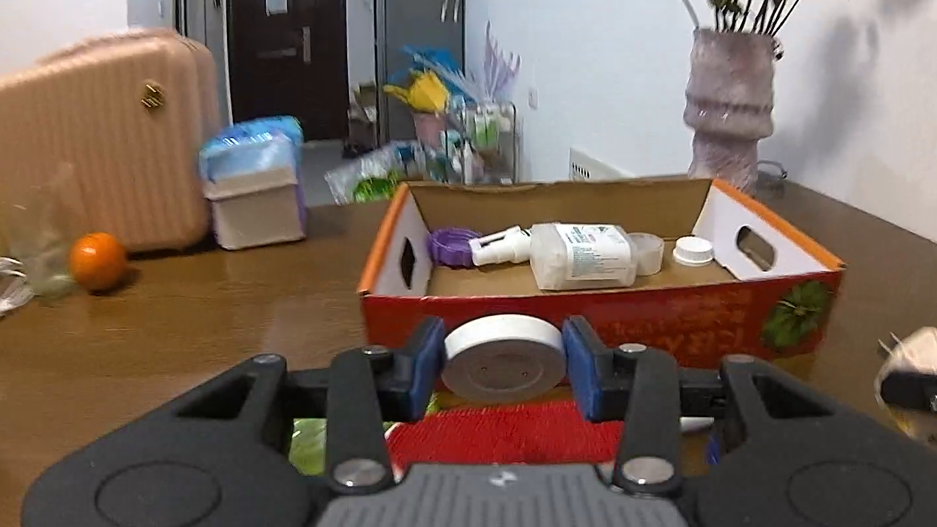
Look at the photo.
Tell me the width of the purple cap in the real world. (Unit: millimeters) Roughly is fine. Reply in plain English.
Something like 43 millimeters.
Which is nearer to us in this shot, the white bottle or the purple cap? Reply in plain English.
That's the white bottle.
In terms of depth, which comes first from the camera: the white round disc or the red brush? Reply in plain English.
The white round disc, I think.
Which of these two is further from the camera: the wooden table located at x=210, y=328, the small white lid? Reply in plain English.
The small white lid, I'd say.
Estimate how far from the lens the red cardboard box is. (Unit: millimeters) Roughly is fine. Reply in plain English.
It's roughly 283 millimeters from the lens.
